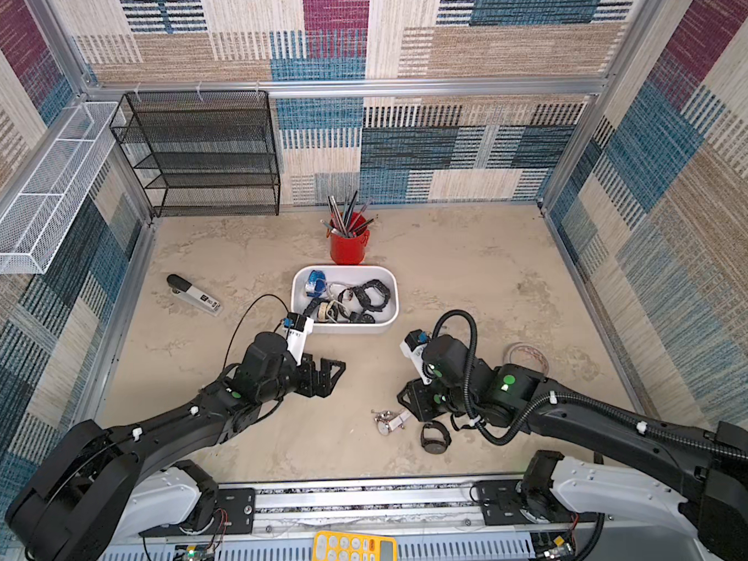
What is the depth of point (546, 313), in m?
1.006
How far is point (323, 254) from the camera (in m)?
1.128
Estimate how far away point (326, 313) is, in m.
0.958
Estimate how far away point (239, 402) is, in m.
0.640
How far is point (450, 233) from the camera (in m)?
1.183
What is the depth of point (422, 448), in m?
0.810
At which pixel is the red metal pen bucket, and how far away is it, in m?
(348, 231), 1.068 m
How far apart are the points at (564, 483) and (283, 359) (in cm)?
46.3
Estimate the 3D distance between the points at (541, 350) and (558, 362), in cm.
4.8
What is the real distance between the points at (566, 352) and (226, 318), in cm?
79.1
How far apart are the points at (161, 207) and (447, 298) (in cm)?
79.0
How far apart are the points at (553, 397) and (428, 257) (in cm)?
60.5
